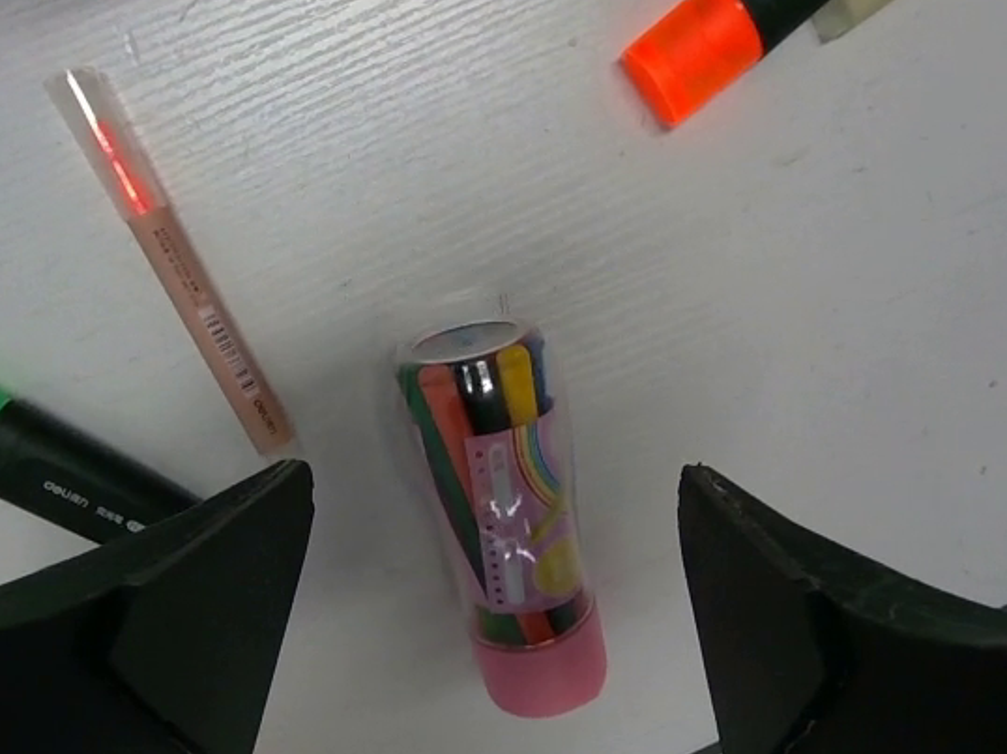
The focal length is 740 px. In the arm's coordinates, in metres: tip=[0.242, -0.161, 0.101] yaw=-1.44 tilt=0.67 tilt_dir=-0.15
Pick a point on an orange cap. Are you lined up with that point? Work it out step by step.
Orange cap: pixel (687, 58)
Spot straight below the gripper: (460, 419)
Gap right in the image ≈ 0.068 m
Gap up in the image ≈ 0.095 m
Image right, in the arm's axes = (cos(yaw), sin(yaw)) = (cos(-1.44), sin(-1.44)) = (0.130, -0.991)
Image up, in the arm's axes = (-sin(yaw), cos(yaw)) = (0.991, 0.130)
Move = gap right × image right + gap up × image up = 0.068 × (0.130, -0.991) + 0.095 × (0.991, 0.130) = (0.103, -0.055) m
Goal = tip + move = (0.242, -0.161) + (0.103, -0.055) = (0.345, -0.216) m
Distance to move = √(0.103² + (-0.055)²) = 0.117 m
Lined up (within 0.02 m)? 0.117 ≥ 0.02, so no
